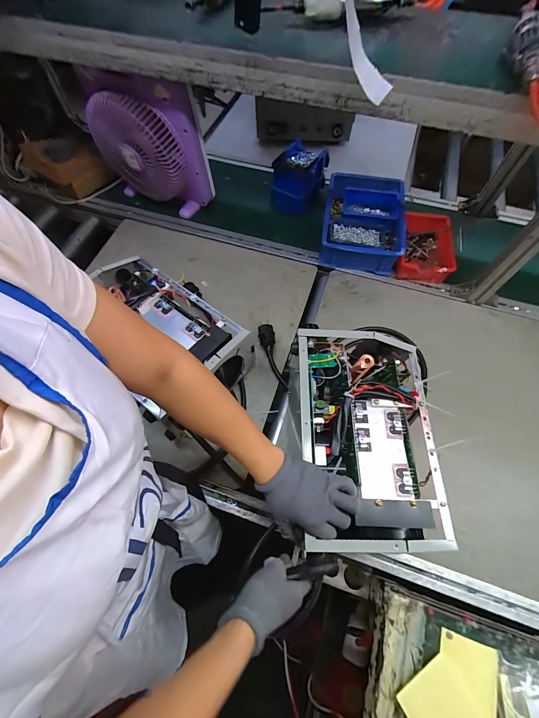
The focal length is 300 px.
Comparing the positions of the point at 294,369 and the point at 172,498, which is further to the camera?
the point at 294,369

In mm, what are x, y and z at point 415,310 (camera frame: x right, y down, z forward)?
(364, -122, 757)

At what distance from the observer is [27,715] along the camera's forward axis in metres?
0.17

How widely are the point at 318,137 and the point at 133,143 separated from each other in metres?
0.64

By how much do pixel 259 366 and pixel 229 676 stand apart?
1.663 ft

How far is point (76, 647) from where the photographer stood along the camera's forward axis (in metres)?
0.20

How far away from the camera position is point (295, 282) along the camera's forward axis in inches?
31.76

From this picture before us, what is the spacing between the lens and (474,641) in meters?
0.47

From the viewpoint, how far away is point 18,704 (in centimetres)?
16.8

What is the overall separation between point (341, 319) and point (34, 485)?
27.27 inches

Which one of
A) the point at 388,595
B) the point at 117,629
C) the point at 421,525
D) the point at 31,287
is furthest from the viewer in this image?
the point at 388,595

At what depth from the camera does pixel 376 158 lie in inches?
43.01

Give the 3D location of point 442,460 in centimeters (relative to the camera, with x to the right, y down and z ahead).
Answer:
(35.1, 20.5, 61.3)

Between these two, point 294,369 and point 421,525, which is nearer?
point 421,525

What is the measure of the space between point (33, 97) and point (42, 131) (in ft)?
0.36

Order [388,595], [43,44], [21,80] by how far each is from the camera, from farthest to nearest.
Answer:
[21,80], [43,44], [388,595]

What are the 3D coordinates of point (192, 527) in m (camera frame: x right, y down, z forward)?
(-0.138, 0.302, 0.540)

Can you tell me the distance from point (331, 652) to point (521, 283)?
3.559 ft

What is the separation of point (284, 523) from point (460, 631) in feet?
1.16

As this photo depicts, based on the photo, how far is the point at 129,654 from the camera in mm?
358

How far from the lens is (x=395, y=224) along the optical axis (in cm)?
81.9

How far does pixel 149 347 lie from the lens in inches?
13.14

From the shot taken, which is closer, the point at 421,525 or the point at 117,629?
the point at 117,629
